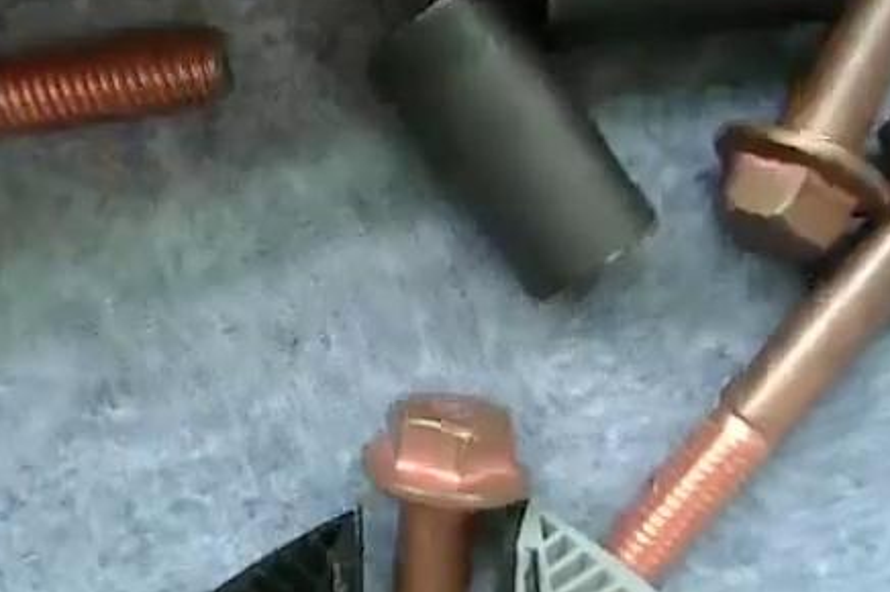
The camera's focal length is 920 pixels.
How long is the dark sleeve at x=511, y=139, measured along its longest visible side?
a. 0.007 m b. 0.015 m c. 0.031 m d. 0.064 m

c. 0.031 m

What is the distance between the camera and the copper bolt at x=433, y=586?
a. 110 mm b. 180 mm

a. 110 mm

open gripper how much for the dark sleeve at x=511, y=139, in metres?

0.016 m

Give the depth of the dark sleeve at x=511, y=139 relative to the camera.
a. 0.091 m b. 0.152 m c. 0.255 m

a. 0.091 m

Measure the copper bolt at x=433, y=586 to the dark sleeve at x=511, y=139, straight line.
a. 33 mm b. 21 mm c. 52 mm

c. 52 mm

